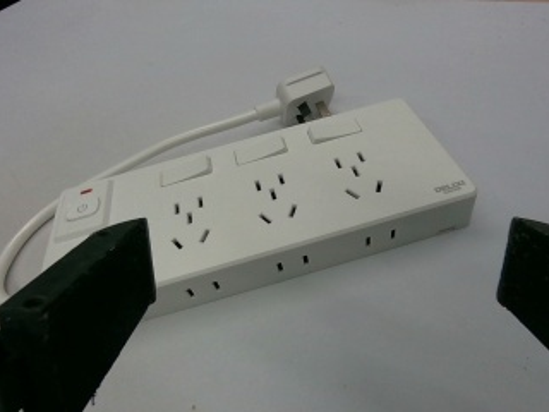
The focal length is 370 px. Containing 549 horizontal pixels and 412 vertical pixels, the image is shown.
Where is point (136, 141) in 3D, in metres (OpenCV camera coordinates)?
(-0.104, -0.049, 0.286)

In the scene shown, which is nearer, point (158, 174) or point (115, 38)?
point (158, 174)

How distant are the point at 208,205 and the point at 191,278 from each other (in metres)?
0.041

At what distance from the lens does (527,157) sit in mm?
207

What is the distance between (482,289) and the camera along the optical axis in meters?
0.164

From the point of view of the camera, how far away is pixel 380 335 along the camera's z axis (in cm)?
16.0

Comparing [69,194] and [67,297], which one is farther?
[69,194]

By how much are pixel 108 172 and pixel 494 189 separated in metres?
0.233

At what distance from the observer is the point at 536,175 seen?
0.198m

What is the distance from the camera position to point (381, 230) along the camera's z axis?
0.574 feet

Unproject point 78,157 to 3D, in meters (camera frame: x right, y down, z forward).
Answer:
(-0.147, -0.037, 0.286)

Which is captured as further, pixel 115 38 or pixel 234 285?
pixel 115 38

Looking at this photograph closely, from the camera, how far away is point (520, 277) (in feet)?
0.276

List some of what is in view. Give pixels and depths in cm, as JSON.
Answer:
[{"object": "strip", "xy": [271, 198], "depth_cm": 19.2}]

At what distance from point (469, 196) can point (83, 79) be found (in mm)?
363

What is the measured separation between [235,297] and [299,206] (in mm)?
55

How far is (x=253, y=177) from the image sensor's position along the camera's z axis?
0.201 metres

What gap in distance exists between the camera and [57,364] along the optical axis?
6.2 centimetres
